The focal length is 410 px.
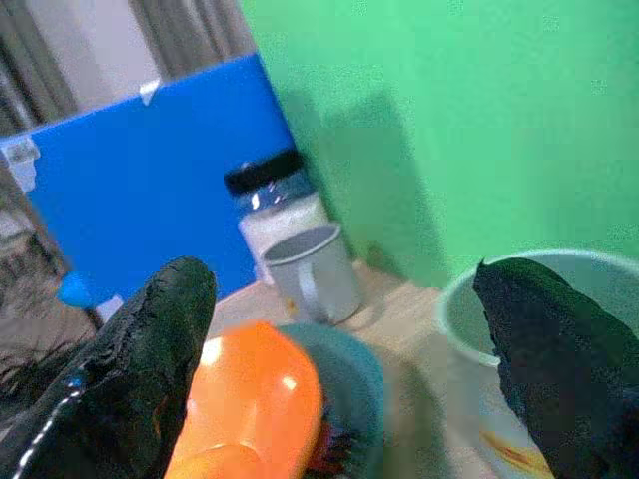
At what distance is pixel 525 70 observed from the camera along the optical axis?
196 mm

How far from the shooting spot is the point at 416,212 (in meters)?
0.334

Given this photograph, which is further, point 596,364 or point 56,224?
point 56,224

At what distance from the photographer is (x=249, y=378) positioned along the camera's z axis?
0.268 meters

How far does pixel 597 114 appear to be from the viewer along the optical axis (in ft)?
0.576

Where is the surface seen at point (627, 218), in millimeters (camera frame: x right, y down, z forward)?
(143, -10, 184)

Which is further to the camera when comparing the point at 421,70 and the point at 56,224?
the point at 56,224

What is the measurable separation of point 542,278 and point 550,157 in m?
0.154

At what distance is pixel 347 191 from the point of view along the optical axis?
1.417 ft

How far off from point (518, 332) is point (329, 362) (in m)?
0.222

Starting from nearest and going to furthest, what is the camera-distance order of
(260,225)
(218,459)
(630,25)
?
1. (630,25)
2. (218,459)
3. (260,225)

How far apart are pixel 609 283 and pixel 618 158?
0.057 metres

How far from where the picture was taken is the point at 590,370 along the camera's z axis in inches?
2.45

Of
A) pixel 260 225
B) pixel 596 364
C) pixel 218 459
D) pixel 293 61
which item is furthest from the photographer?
pixel 260 225

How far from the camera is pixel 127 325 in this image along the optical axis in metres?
0.069

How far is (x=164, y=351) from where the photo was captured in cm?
7.1

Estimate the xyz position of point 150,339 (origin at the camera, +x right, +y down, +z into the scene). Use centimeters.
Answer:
(-2.9, 1.7, 6.9)

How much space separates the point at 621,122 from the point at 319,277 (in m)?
0.243

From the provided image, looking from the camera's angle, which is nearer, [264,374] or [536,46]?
[536,46]

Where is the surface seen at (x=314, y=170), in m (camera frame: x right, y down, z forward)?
(-0.006, -0.083, 0.489)

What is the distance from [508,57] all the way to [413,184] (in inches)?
5.15

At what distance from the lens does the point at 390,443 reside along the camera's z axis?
0.754ft

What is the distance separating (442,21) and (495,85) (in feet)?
0.161
